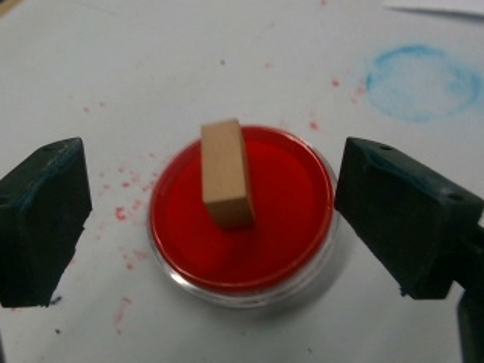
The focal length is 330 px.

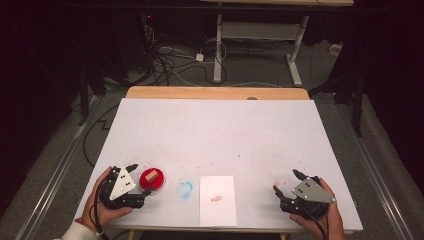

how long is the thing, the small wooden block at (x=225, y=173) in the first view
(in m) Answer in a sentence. Measured end to end, the small wooden block at (x=225, y=173) in the first view is approximately 0.040 m.
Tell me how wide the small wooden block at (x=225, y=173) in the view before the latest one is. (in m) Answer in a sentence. The real-world width of the small wooden block at (x=225, y=173) in the view before the latest one is close to 0.015 m.
